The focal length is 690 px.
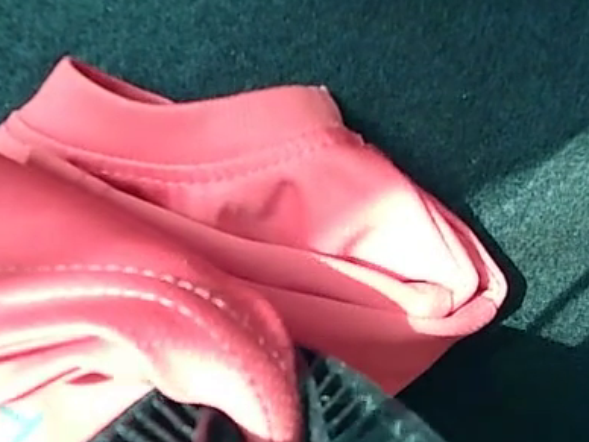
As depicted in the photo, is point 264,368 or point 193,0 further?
point 193,0

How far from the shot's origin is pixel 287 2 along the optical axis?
0.542ft

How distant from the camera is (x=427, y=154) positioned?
0.17 meters

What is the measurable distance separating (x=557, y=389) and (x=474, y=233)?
2.01 inches

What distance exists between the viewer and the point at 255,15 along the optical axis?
16.6 cm

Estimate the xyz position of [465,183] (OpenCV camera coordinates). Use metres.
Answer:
(0.043, -0.010, 0.174)

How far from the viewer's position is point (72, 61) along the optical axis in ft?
0.55

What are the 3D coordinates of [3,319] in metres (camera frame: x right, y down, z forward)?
(-0.050, 0.017, 0.120)

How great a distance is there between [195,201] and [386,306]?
49 mm

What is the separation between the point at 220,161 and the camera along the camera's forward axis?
0.15 meters

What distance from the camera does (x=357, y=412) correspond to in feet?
0.36

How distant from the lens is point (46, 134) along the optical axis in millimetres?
158

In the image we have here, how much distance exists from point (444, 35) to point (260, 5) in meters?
0.04

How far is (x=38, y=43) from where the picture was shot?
17.1cm

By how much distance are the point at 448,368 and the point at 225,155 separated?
0.278ft

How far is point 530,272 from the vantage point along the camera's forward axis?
179 millimetres

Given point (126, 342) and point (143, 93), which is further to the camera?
point (143, 93)

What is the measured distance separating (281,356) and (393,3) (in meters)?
0.09

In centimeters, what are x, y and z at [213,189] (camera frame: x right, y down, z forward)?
(-1.8, -0.7, 15.2)

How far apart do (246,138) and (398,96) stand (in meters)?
0.04
